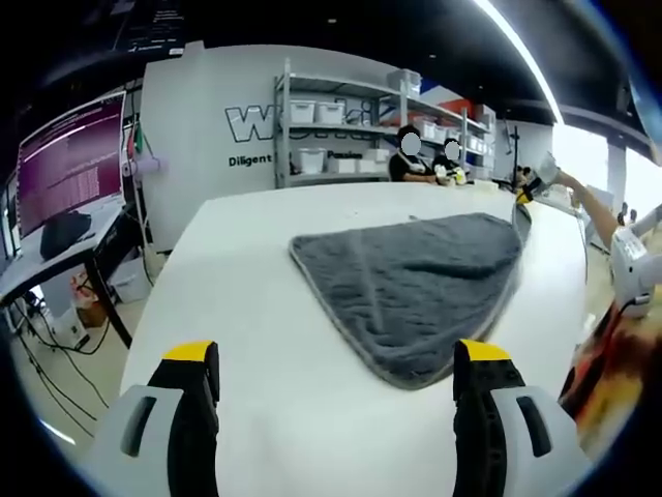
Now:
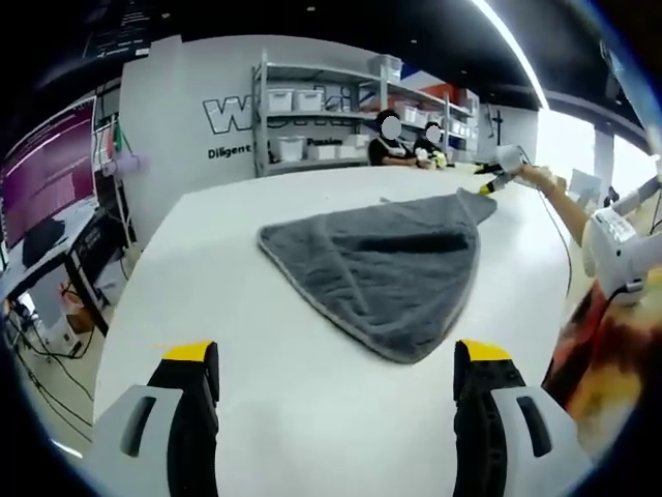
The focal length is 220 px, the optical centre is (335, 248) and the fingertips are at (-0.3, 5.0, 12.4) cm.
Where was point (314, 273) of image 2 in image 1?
[338, 288]
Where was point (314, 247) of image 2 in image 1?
[345, 262]
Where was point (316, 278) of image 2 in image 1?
[339, 292]
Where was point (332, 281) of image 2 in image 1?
[353, 297]
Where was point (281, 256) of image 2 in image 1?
[310, 267]
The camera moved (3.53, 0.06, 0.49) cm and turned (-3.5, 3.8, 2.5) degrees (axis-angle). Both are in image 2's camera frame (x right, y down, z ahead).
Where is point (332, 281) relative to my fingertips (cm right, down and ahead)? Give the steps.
Same point in image 1: (353, 297)
Lens distortion: small
Without the rotation = (353, 297) rotated by (3.5, -3.8, -2.5) degrees = (340, 282)
Disparity in x = 340 − 332 = 8 px, too small to triangulate
Depth by eye ≈ 24.9 cm
Right of the camera = (x − centre x) × depth ÷ focal length = (332 − 335) × 24.9 ÷ 220 = -0.3 cm
Down from the camera = (y − centre y) × depth ÷ focal length = (281 − 248) × 24.9 ÷ 220 = 3.7 cm
Offset = (right, down, depth) − fingertips = (-0.3, 3.7, 24.9) − (-0.3, 5.0, 12.4) = (0.0, -1.3, 12.5) cm
Between the fingers? no
